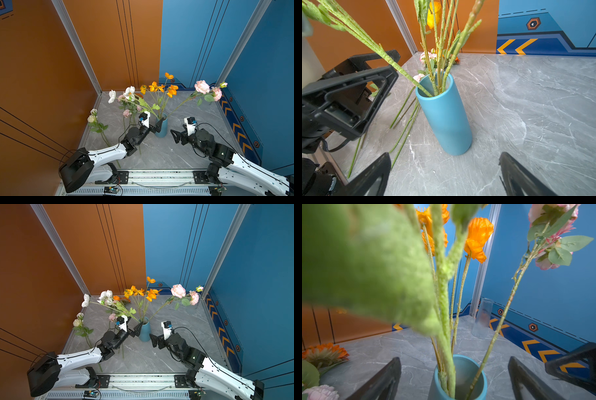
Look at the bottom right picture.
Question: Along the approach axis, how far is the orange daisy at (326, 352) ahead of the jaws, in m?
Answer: roughly 0.161 m

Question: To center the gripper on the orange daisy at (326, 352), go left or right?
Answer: left

